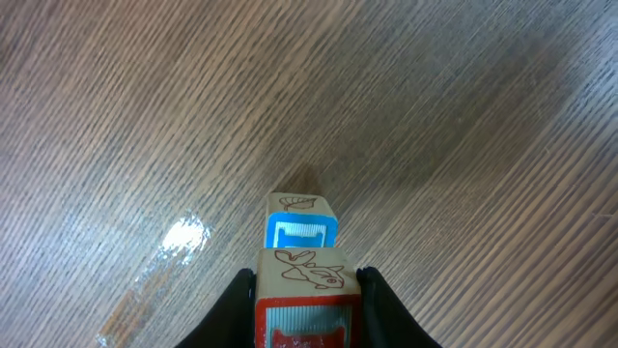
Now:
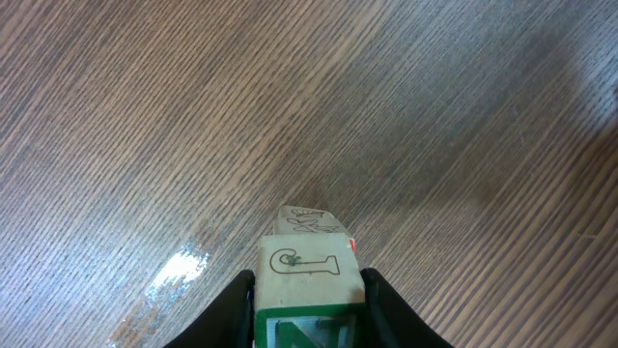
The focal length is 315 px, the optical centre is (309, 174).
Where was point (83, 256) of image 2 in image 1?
[60, 253]
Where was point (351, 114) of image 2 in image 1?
[345, 89]
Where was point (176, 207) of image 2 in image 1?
[155, 199]
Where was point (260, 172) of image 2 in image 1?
[245, 158]
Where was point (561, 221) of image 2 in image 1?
[576, 200]
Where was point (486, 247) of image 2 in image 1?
[492, 230]
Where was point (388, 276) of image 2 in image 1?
[387, 263]
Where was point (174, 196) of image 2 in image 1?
[152, 188]
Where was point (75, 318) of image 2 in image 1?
[61, 315]
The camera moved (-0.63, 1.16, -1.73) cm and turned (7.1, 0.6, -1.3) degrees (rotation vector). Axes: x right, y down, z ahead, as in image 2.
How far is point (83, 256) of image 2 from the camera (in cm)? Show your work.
In image 1: (60, 253)
Lens distortion: small
With the camera's turn undone = (60, 253) rotated by (-7.1, -0.6, 1.3) degrees = (42, 291)
Shift in x = 42 - 83 = -41 px
Pixels from centre = 42 - 309 = -267 px
Depth = (focal length * move right - pixels from centre * move ahead) / shift = (315 * (-0.63) - (-267) * (-1.73)) / (-41) = (-198.45 - 461.91) / (-41) = -660.36 / (-41) = 16.1 cm
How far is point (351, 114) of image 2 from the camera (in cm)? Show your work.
In image 1: (345, 89)
Lens distortion: small
With the camera's turn undone = (345, 89) rotated by (-7.1, -0.6, 1.3) degrees = (342, 131)
Shift in y = 131 - 114 = 17 px
Pixels from centre = 131 - 174 = -43 px
Depth = (focal length * move down - pixels from centre * move ahead) / shift = (315 * 1.16 - (-43) * (-1.73)) / 17 = (365.4 - 74.39) / 17 = 291.01 / 17 = 17.1 cm
